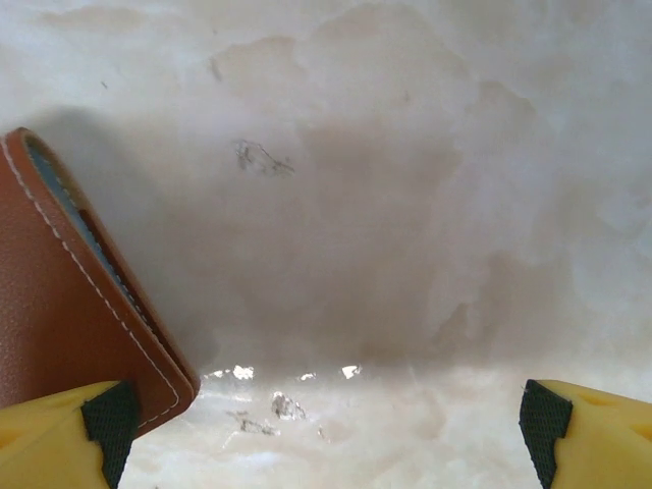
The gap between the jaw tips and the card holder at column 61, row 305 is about 62 millimetres.
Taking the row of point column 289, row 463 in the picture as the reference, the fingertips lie above it.
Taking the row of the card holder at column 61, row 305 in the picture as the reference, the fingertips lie below it.
